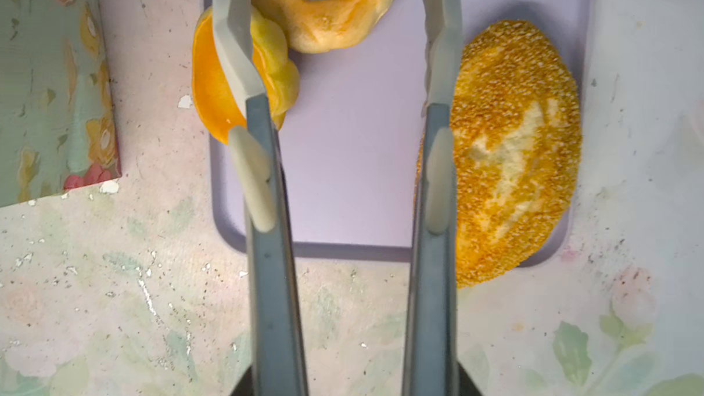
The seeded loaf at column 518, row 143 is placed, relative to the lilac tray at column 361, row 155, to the right in this shot.
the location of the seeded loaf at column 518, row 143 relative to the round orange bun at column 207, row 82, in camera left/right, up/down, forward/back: 19.0cm right, 3.8cm down and 2.5cm back
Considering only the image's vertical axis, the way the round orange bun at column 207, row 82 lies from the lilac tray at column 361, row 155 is up.
